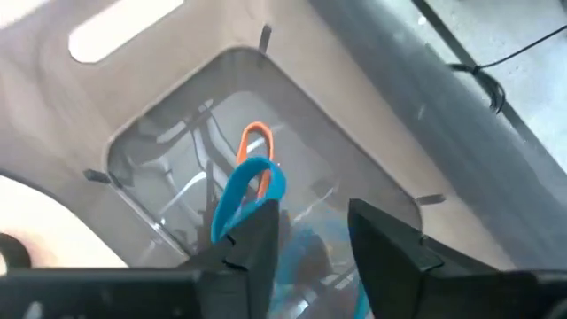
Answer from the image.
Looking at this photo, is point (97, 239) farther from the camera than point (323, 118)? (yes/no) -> No.
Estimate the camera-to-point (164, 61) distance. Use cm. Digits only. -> 17.5
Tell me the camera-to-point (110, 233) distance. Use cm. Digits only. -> 15.0
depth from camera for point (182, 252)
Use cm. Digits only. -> 15.5
